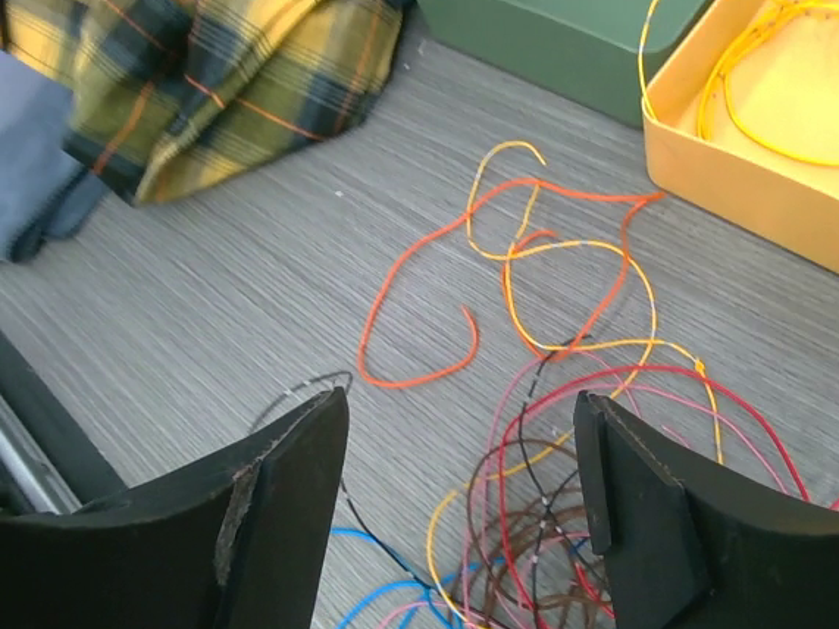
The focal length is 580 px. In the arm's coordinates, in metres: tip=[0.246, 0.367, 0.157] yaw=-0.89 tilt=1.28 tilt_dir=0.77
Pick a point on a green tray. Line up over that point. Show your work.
Green tray: pixel (569, 41)
Where the gripper would land: (546, 487)
Gap right in the image ≈ 0.030 m
Gap up in the image ≈ 0.212 m
Image right, in the arm's axes = (cos(yaw), sin(yaw)) = (cos(-0.89), sin(-0.89)) = (0.629, -0.777)
Image up, in the arm's axes = (-sin(yaw), cos(yaw)) = (0.777, 0.629)
Move = gap right × image right + gap up × image up = 0.030 × (0.629, -0.777) + 0.212 × (0.777, 0.629) = (0.184, 0.110) m
Target = tip + move = (0.246, 0.367) + (0.184, 0.110) = (0.430, 0.477) m
Distance to move = √(0.184² + 0.110²) = 0.214 m
Already lined up (within 0.02 m)? 0.214 ≥ 0.02, so no
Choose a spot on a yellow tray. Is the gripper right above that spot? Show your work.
Yellow tray: pixel (798, 93)
Where the gripper would land: (546, 487)
Gap right in the image ≈ 0.143 m
Gap up in the image ≈ 0.194 m
Image right, in the arm's axes = (cos(yaw), sin(yaw)) = (cos(-0.89), sin(-0.89)) = (0.629, -0.777)
Image up, in the arm's axes = (-sin(yaw), cos(yaw)) = (0.777, 0.629)
Move = gap right × image right + gap up × image up = 0.143 × (0.629, -0.777) + 0.194 × (0.777, 0.629) = (0.241, 0.011) m
Target = tip + move = (0.246, 0.367) + (0.241, 0.011) = (0.487, 0.378) m
Distance to move = √(0.241² + 0.011²) = 0.241 m
Lined up (within 0.02 m)? 0.241 ≥ 0.02, so no
